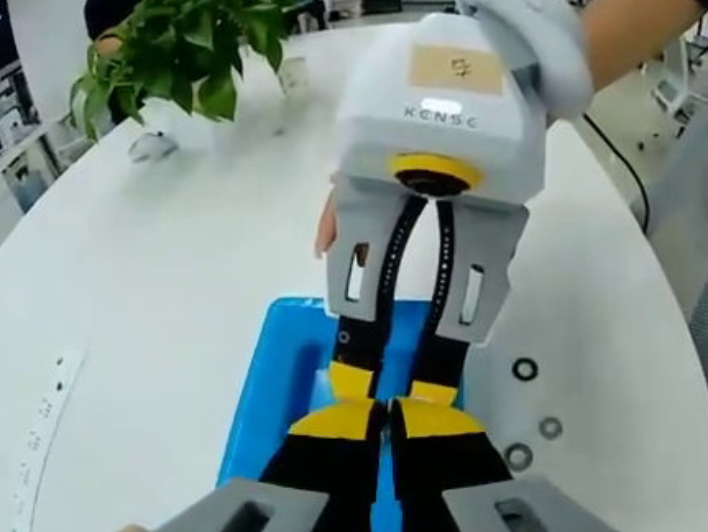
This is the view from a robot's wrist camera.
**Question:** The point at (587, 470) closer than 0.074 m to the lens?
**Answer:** No.

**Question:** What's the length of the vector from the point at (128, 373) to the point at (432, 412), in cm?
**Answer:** 28.5 cm.

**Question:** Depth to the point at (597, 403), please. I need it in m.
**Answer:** 0.185 m.

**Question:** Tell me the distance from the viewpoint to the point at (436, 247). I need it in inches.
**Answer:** 12.5 in.

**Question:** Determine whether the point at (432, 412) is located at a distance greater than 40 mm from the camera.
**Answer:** Yes.

